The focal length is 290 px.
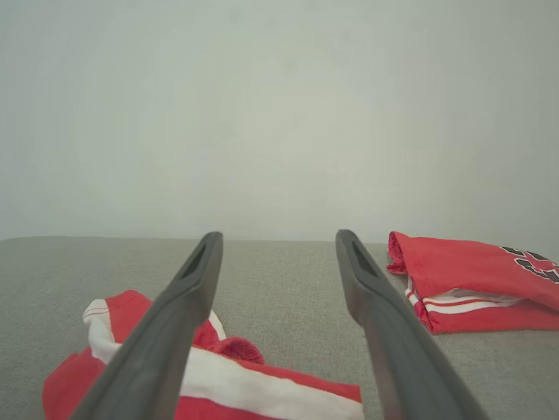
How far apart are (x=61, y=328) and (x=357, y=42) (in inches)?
24.48

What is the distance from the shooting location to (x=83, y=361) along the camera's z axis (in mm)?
244

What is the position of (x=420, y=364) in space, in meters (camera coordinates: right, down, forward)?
(0.030, 0.033, 0.056)

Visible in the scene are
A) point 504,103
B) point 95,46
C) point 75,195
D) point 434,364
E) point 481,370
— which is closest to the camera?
point 434,364

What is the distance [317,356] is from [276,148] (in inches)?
17.76

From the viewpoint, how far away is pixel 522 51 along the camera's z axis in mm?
484

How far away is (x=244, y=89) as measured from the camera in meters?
0.591

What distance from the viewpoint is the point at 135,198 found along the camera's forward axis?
0.707 m

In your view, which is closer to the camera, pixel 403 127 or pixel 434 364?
pixel 434 364

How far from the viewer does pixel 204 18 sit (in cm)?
56.9

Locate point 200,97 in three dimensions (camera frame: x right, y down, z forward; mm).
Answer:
(-164, -232, 612)

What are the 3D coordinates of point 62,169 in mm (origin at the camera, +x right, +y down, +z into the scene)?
(-541, -101, 722)

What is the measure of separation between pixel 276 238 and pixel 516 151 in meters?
0.521

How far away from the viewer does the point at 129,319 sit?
27.6cm

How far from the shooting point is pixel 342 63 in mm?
546

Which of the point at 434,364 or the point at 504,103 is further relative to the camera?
the point at 504,103

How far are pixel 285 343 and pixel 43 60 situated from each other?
0.802m

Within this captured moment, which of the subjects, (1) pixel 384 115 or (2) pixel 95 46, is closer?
(1) pixel 384 115

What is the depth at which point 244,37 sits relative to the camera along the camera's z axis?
1.855 feet

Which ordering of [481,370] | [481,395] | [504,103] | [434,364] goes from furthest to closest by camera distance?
[504,103], [481,370], [481,395], [434,364]

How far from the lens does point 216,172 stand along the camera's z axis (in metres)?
0.651

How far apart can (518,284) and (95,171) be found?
837 mm

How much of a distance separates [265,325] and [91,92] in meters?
0.660
